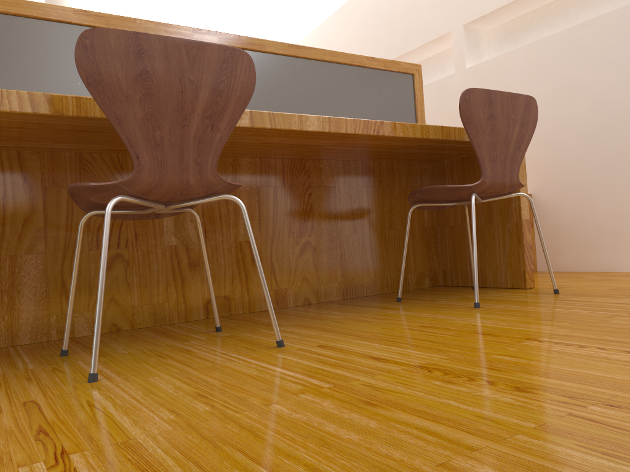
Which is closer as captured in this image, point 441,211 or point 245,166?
point 245,166

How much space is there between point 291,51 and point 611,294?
4.74ft

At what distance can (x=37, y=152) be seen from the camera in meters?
1.60

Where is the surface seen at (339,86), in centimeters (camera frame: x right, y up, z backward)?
(10, 62, -227)

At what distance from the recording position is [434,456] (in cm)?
57

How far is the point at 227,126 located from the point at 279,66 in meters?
0.98

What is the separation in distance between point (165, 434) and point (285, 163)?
4.78 feet

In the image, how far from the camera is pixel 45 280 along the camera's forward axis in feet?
5.23

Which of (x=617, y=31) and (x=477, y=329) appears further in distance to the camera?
(x=617, y=31)

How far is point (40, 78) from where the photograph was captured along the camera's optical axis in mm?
1657

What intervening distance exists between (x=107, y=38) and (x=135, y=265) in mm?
833

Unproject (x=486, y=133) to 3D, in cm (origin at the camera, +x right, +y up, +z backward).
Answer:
(55, 33, -175)

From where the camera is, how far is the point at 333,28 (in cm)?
434

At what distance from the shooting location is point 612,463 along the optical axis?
528 millimetres

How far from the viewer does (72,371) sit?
114 centimetres

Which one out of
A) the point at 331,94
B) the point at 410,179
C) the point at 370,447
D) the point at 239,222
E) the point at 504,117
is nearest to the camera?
the point at 370,447

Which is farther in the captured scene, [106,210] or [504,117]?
[504,117]

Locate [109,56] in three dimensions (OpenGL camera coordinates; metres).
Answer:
(-0.41, 0.36, -1.08)

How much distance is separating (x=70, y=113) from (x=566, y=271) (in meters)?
2.41

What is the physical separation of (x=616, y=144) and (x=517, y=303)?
130cm

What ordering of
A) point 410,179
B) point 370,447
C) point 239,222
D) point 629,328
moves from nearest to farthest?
point 370,447, point 629,328, point 239,222, point 410,179

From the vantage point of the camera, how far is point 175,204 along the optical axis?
1.25 meters

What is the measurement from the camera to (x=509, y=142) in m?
1.81
